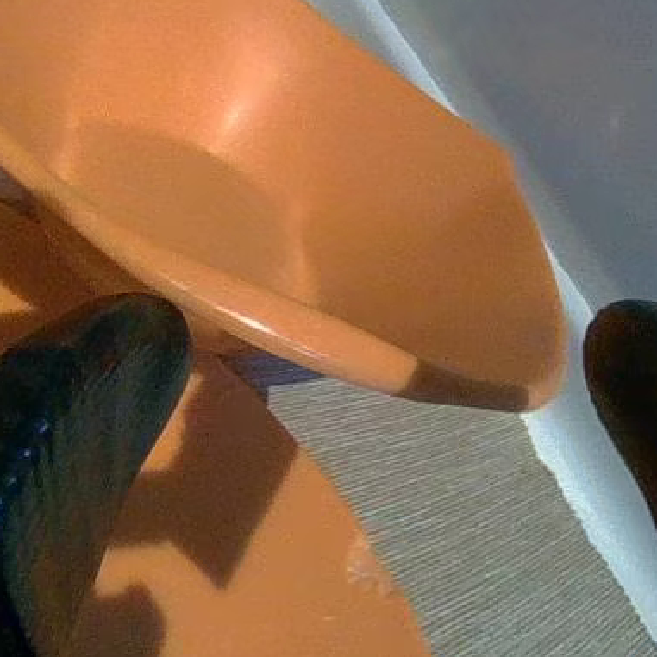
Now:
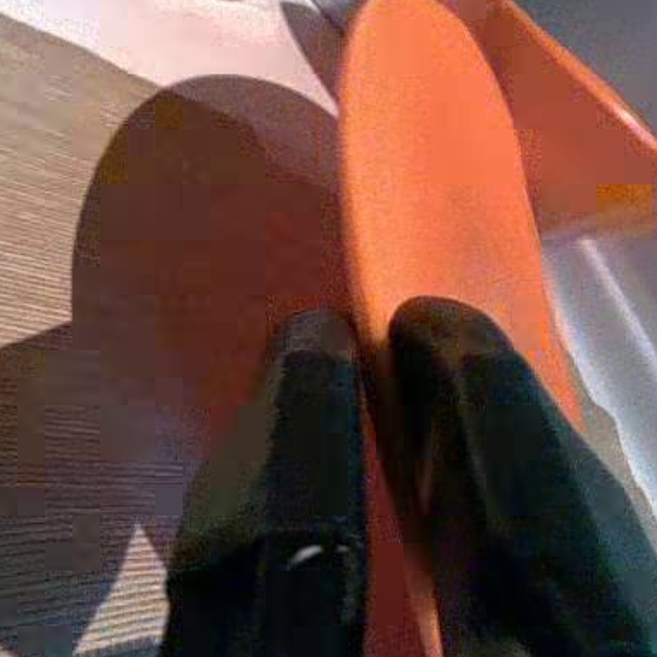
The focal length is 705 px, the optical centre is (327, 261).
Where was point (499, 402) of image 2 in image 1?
on the gripper
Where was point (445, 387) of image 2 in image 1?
on the gripper
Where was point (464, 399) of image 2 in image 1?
on the gripper
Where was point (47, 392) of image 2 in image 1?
out of view
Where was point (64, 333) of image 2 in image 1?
out of view
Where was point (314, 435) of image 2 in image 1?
on the gripper
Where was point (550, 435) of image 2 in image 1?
on the gripper
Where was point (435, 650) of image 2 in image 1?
on the gripper
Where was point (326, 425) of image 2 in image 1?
on the gripper
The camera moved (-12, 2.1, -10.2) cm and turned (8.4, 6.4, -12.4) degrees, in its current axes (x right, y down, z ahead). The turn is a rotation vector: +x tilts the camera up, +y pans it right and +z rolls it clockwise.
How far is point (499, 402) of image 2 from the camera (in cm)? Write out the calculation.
Match in image 1: it moves with the camera, so can't triangulate
Estimated depth ≈ 7.1 cm
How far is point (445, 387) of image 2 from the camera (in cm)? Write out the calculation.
Match in image 1: it moves with the camera, so can't triangulate
Estimated depth ≈ 7.5 cm
